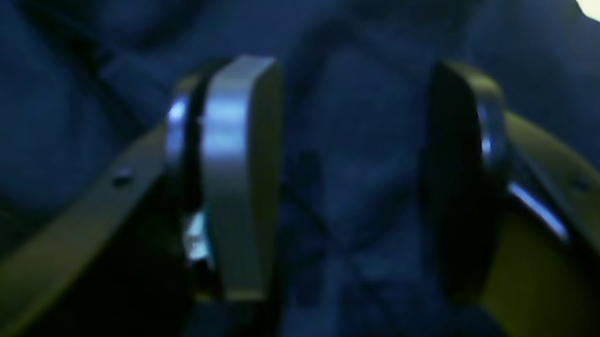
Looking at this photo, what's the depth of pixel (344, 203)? 15.6 cm
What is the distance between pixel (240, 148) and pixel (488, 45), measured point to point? 9.9 cm
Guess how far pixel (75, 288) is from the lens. 6.8 cm
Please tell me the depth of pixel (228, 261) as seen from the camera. 9.5 cm
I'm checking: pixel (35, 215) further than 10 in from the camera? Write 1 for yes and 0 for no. 0
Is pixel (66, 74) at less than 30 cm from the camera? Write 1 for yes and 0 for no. 1
